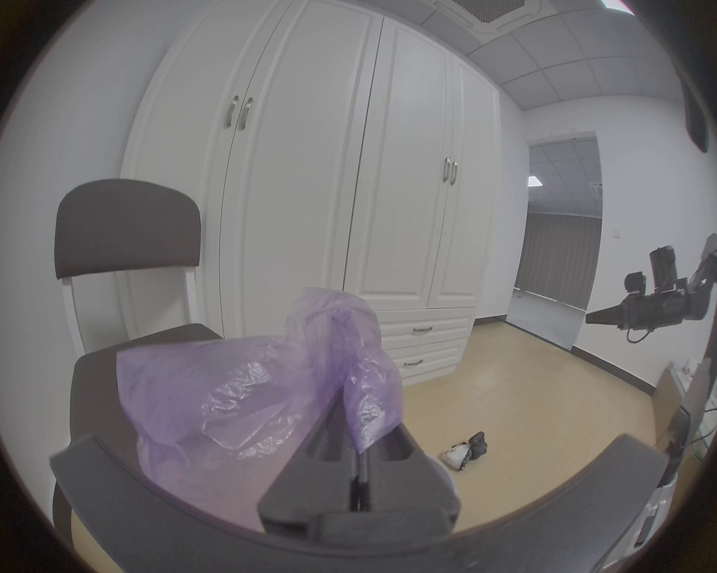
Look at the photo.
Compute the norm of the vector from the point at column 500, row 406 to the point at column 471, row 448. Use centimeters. 45.5 cm.
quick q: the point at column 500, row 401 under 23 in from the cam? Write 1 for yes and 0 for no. 0
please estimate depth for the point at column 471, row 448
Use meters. 0.495 m.
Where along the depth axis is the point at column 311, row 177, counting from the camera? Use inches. 20.8 in.
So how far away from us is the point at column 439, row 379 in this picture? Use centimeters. 101.9 cm.
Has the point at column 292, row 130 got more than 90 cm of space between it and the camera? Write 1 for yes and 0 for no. 0
